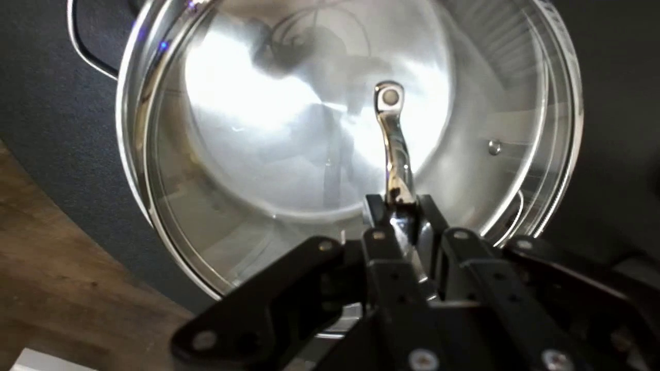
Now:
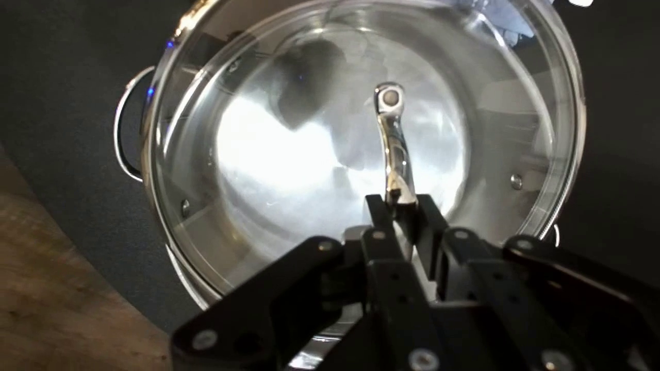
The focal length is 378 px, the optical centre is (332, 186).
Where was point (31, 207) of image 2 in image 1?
out of view
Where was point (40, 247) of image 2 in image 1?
out of view
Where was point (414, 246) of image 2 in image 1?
moved
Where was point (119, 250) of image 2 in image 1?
[60, 151]
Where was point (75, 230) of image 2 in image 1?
[6, 119]
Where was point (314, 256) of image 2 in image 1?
on the gripper
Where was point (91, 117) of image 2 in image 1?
out of view
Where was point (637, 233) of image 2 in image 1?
[584, 206]
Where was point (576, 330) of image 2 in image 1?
on the gripper
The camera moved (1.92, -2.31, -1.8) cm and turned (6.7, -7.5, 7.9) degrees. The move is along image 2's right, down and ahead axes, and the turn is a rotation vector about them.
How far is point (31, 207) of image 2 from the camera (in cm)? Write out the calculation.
Match in image 1: out of view, so can't triangulate
Depth by eye ~ 102.8 cm
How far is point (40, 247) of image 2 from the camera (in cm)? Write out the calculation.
Match in image 1: out of view, so can't triangulate
Depth by eye ~ 106.5 cm
